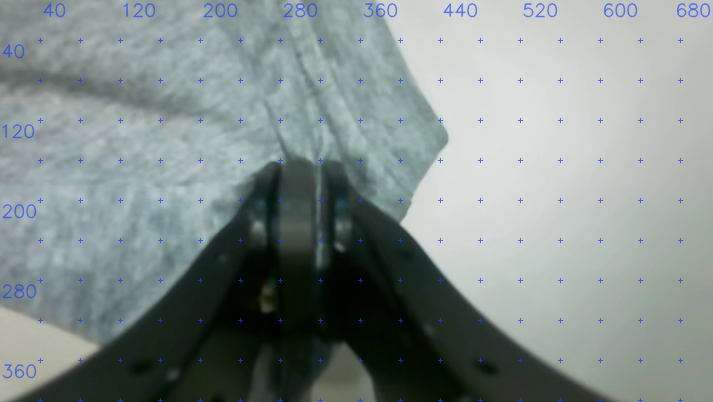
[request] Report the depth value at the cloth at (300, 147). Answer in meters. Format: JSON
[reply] {"answer_m": 0.123}
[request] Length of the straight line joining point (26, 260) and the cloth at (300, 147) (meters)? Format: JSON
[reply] {"answer_m": 0.080}
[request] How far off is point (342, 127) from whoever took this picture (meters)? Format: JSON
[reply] {"answer_m": 0.125}
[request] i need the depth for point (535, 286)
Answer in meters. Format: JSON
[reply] {"answer_m": 0.145}
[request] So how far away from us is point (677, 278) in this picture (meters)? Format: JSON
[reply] {"answer_m": 0.154}
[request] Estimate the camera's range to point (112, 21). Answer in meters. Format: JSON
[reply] {"answer_m": 0.117}
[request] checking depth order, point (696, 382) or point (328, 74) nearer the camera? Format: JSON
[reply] {"answer": "point (328, 74)"}
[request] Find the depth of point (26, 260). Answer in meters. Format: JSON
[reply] {"answer_m": 0.110}
